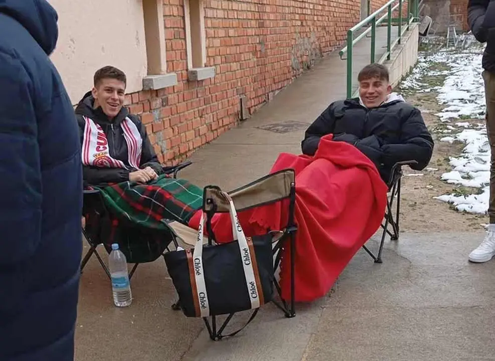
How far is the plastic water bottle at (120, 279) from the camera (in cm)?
322.1
